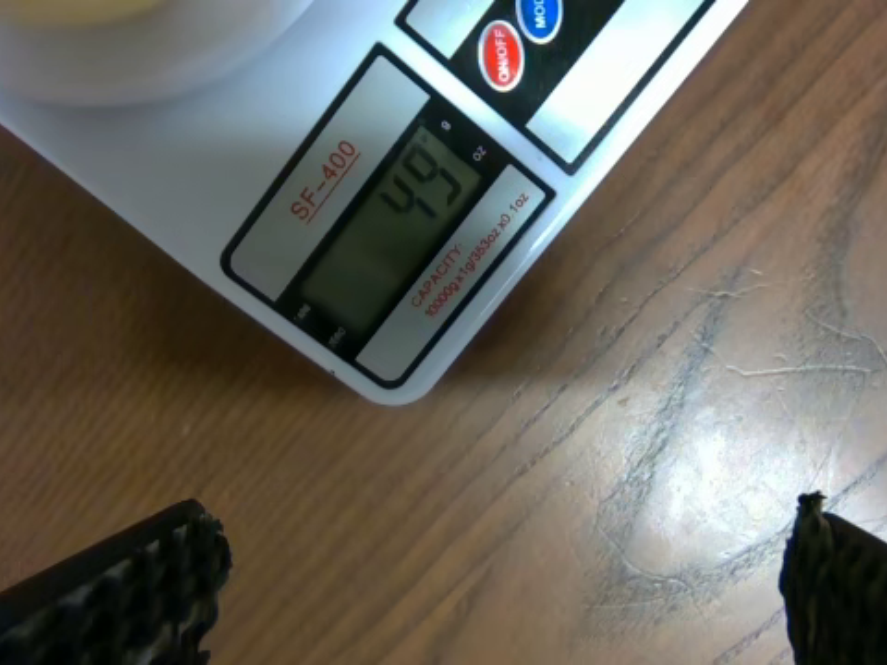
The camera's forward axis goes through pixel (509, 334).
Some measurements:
[request] Find the display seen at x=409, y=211 in the camera frame (x right, y down, z forward) and report its coordinates in mm.
[reply] [-25, -31, 151]
